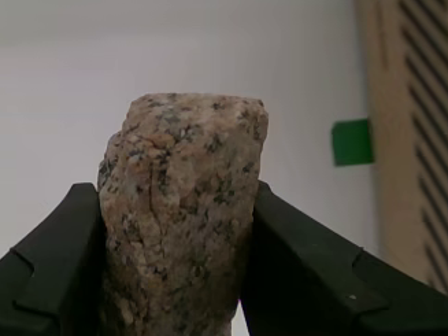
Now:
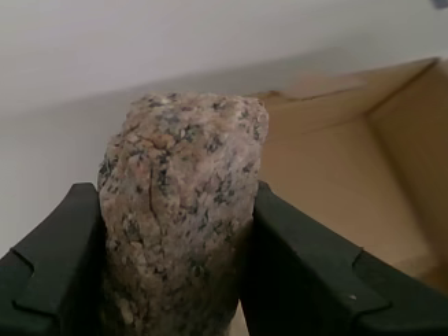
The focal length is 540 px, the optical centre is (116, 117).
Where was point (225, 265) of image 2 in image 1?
on the gripper
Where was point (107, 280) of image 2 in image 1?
on the gripper
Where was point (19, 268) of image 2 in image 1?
on the gripper
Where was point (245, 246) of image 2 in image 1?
on the gripper
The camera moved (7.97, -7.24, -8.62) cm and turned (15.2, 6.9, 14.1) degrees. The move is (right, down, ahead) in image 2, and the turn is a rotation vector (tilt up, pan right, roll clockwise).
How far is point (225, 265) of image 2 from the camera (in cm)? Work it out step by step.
Same point in image 1: it moves with the camera, so can't triangulate
Depth by eye ≈ 8.7 cm
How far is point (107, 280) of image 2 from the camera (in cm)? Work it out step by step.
Same point in image 1: it moves with the camera, so can't triangulate
Depth by eye ≈ 8.6 cm
